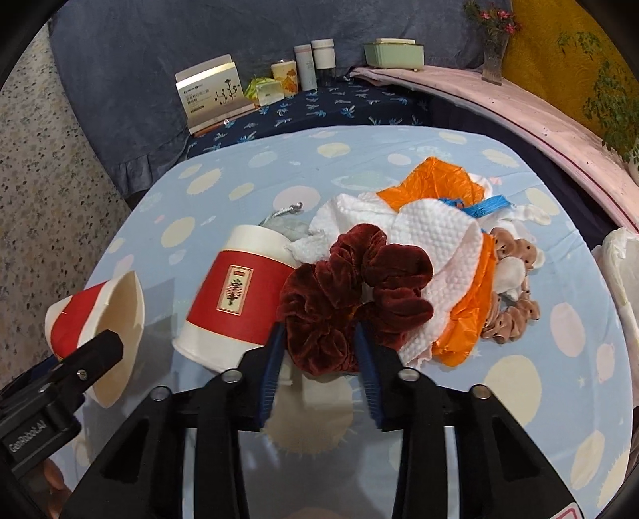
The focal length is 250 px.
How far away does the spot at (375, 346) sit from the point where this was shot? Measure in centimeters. 9.4
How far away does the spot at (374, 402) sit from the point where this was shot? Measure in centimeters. 7.2
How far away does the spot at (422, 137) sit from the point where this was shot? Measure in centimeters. 31.5
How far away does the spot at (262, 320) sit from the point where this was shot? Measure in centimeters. 12.4
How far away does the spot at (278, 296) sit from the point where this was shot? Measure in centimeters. 13.2
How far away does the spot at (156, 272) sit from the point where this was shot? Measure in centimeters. 22.2
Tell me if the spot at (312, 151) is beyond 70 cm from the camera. no
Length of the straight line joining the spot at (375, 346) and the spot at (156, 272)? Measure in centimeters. 23.6
